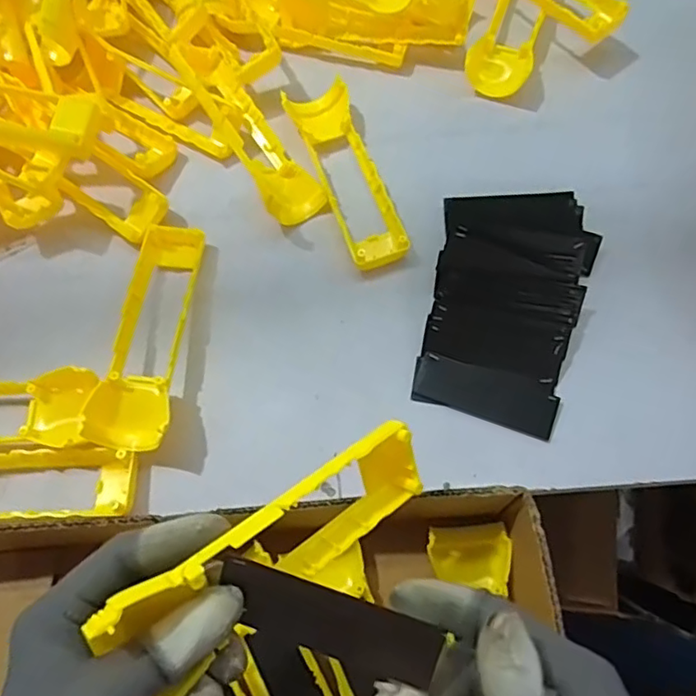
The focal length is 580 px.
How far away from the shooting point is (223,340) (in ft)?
1.345

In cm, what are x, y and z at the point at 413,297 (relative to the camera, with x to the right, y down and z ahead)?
(4.7, -3.6, 41.4)

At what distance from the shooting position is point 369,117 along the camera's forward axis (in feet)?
1.566

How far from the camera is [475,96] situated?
1.589 feet

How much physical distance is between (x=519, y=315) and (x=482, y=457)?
9.9 cm

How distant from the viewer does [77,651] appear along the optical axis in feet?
0.737

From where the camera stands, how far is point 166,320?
0.420 m

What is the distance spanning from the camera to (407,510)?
15.30 inches

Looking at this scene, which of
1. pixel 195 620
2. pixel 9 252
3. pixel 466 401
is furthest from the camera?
pixel 9 252

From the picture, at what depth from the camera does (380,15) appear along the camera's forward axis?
0.495 m

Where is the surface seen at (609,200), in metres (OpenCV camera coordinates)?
(0.197, -0.111, 0.438)

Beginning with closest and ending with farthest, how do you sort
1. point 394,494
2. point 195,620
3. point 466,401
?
point 195,620, point 394,494, point 466,401

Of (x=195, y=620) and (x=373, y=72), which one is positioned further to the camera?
(x=373, y=72)

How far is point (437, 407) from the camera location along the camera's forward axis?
389 millimetres

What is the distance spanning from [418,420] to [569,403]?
0.102 metres

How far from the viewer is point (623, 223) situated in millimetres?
428

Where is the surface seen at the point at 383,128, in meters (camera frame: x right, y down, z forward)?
(0.029, -0.179, 0.474)

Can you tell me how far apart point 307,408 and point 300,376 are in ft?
0.075

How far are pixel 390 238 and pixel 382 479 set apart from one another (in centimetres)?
19.4

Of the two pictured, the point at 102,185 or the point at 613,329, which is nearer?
the point at 613,329

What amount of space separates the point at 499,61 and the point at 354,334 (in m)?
0.261

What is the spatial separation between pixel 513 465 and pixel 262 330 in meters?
0.191

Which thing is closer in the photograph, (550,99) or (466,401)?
(466,401)
